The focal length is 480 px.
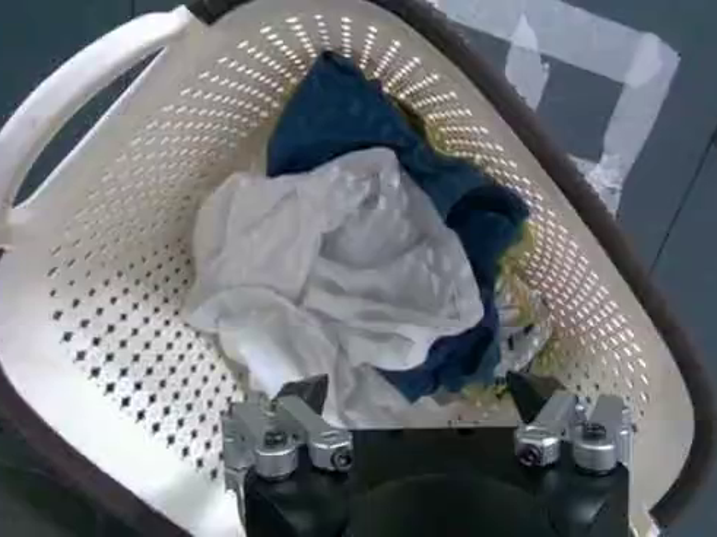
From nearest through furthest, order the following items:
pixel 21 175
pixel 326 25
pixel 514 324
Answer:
pixel 21 175
pixel 326 25
pixel 514 324

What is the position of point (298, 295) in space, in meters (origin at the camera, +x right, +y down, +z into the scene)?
(-0.049, 0.023, 0.412)

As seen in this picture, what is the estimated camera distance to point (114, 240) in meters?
0.354

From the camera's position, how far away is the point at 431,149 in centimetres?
36.1

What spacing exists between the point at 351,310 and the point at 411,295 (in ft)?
0.169

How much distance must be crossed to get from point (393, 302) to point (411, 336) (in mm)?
31

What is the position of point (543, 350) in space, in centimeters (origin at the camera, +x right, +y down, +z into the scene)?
(18.8, 8.4, 47.2)

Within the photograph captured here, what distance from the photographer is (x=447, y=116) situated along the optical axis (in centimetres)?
32.1

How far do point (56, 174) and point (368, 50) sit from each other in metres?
0.186

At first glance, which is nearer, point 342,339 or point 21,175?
point 21,175

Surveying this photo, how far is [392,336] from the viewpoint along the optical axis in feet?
1.237

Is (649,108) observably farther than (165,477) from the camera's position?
Yes

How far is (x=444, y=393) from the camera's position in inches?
19.03

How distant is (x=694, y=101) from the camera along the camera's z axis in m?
0.428

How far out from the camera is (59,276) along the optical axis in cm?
31.1

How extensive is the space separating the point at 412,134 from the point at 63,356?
275mm

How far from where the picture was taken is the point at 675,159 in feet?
1.462
